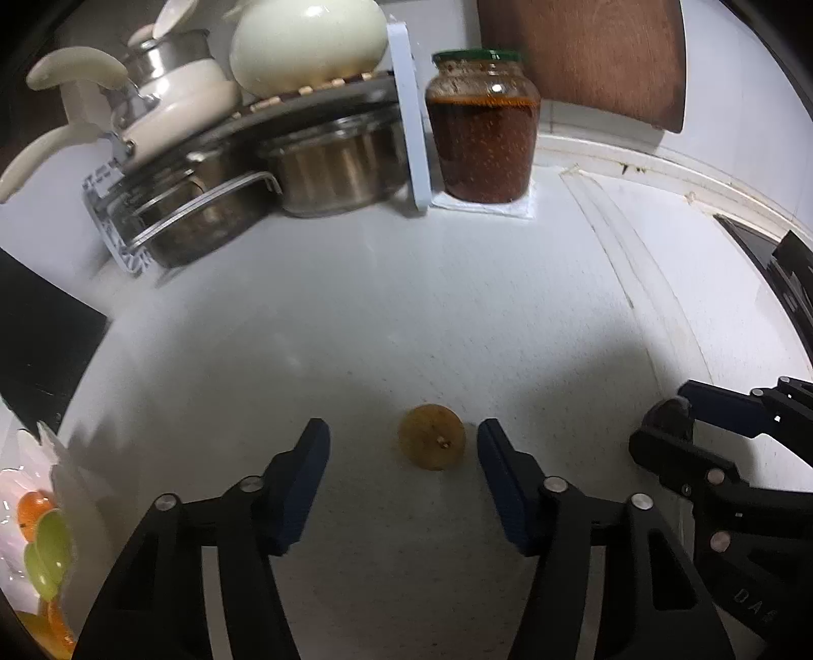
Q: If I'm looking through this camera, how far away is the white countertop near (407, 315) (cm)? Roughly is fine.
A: Approx. 18 centimetres.
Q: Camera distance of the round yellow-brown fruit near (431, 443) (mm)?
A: Approx. 108 millimetres.
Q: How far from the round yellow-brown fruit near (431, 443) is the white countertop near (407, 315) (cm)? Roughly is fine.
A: Approx. 9 centimetres.
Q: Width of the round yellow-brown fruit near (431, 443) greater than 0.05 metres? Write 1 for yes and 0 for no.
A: 0
